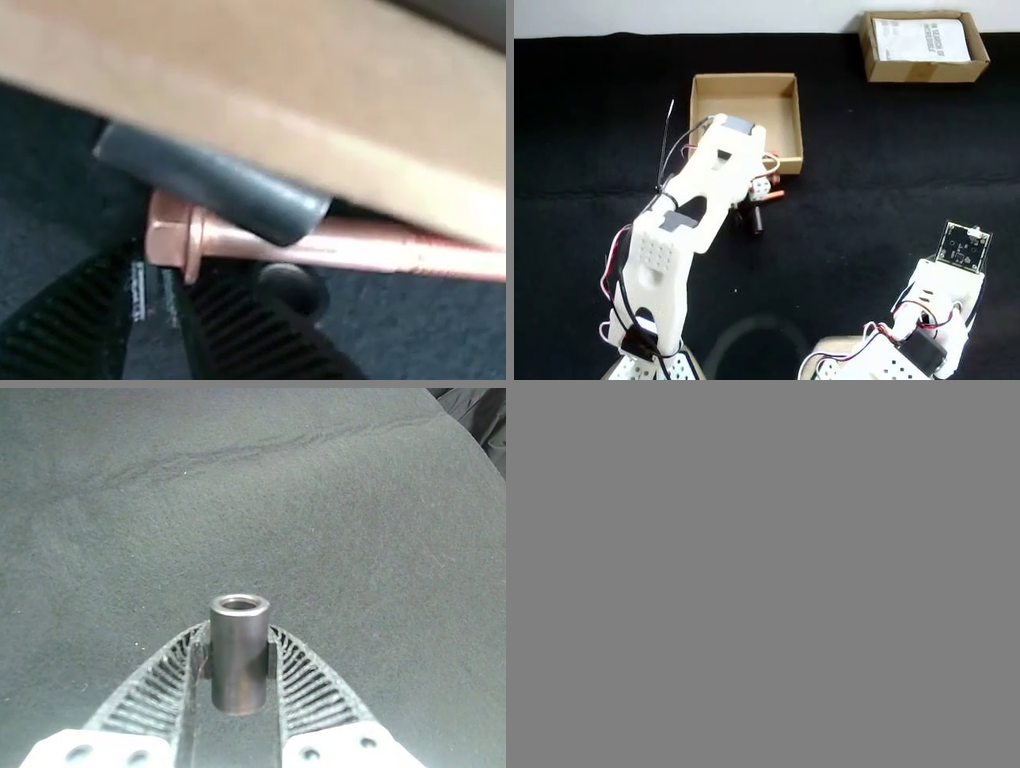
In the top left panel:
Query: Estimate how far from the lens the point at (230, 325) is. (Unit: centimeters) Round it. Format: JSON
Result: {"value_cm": 10}
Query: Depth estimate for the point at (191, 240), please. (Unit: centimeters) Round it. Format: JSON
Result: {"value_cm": 11}
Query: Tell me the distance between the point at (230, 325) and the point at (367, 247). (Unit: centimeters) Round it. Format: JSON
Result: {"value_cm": 4}
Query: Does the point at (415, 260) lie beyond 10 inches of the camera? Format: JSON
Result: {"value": false}
